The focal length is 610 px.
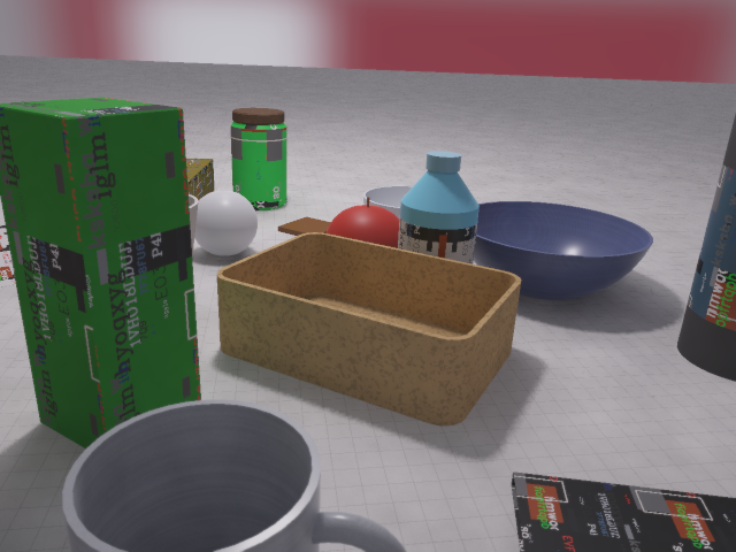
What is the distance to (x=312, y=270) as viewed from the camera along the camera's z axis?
0.577m

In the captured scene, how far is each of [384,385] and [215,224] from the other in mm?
312

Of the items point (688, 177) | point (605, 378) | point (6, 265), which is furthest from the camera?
point (688, 177)

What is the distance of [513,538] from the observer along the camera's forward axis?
31.1 centimetres

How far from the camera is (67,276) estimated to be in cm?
31.7

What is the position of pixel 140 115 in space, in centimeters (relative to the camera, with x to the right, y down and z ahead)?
(-11.6, -8.2, 31.4)

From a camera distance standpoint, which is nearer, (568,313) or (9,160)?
(9,160)

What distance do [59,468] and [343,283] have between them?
0.289 m

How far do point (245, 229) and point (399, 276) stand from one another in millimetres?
201

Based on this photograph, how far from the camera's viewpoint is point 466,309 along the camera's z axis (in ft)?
1.695

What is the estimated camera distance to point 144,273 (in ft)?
1.111

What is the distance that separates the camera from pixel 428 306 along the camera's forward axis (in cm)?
53.3

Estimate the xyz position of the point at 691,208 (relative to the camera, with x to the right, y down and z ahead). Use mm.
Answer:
(519, -108, 984)

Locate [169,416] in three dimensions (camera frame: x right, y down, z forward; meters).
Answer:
(-0.078, 0.056, 0.243)

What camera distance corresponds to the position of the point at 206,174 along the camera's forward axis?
2.771 feet

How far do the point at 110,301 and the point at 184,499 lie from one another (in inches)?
4.68

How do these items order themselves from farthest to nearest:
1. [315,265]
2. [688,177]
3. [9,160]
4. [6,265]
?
[688,177]
[6,265]
[315,265]
[9,160]

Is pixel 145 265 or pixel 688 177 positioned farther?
pixel 688 177

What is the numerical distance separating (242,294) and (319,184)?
60.4 cm

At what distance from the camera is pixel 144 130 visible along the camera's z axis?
31.7cm

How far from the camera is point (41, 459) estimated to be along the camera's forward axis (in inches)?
13.82

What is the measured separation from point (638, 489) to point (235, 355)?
288 millimetres
